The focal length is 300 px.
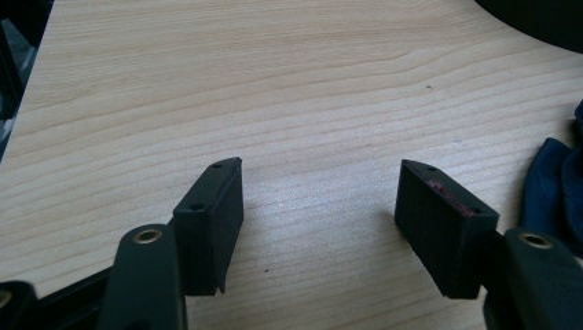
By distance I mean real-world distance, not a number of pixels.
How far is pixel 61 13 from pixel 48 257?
143 millimetres

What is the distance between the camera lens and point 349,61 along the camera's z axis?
0.149 meters

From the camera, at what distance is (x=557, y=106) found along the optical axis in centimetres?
13.5

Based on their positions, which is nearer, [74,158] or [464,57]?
[74,158]

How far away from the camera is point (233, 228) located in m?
0.082

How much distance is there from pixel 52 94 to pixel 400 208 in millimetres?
157

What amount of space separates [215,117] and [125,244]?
78 millimetres

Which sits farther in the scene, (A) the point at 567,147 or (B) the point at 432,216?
(A) the point at 567,147

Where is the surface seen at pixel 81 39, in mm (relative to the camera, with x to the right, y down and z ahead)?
(-110, -66, 156)

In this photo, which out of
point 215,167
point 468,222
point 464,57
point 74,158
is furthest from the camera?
point 464,57

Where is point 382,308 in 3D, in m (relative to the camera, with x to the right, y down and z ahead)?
(0.028, 0.045, 0.092)

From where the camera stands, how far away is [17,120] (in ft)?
0.421

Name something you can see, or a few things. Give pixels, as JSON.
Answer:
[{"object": "bow tie", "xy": [554, 187]}]

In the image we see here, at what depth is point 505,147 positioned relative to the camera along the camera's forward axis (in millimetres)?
123

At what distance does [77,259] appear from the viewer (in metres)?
0.099

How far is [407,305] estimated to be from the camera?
93mm

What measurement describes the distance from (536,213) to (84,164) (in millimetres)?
172

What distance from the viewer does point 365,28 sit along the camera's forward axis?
0.162 m
